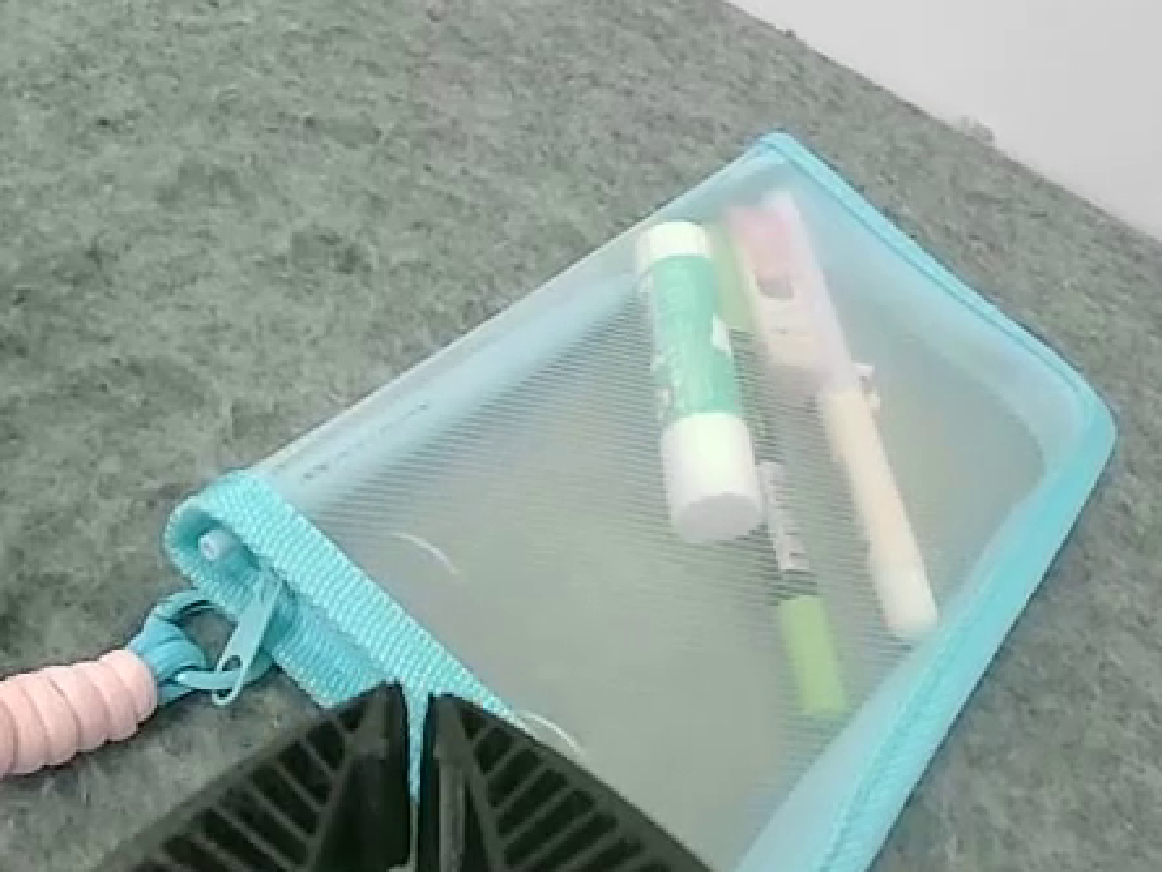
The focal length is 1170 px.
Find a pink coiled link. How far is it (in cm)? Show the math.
Pixel: (43, 714)
Edge pixels: (23, 675), (46, 766)
Size in the image = √((46 − 23)² + (766 − 675)²) = 94 px
Actual size ≈ 1.6 cm
Depth = focal length × actual size ÷ size in the image = 1170 × 1.6 ÷ 94 = 19.9 cm
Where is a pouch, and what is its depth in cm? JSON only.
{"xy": [510, 541], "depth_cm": 27.1}
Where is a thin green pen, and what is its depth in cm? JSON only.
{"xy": [797, 630], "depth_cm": 28.1}
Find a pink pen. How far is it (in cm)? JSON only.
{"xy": [784, 283], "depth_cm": 35.9}
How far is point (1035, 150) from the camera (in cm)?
46.8
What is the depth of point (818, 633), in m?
0.28
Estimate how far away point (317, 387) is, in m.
0.28
